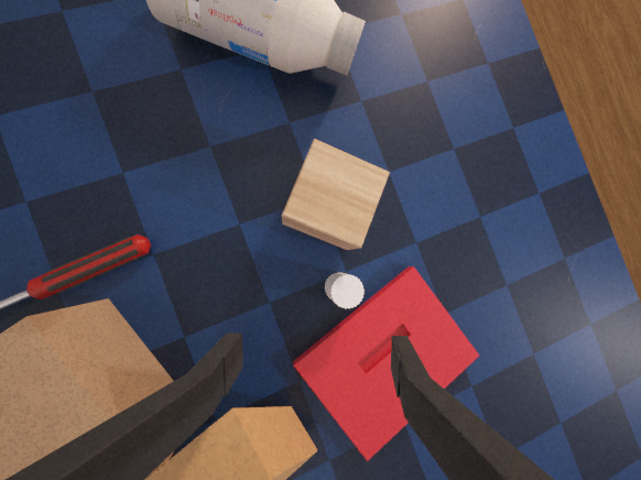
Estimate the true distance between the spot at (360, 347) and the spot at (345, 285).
46 millimetres.
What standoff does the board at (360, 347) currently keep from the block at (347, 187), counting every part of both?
33 millimetres.
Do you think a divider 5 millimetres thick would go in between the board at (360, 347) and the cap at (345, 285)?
Yep.
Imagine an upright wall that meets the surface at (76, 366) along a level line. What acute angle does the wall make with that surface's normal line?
90 degrees.
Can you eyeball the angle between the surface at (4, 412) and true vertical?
90 degrees.
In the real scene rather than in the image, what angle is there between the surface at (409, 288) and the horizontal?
0 degrees.
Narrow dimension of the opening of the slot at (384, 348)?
9 millimetres.
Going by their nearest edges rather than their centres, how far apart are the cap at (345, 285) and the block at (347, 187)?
14 millimetres.
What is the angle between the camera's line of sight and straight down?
6 degrees.
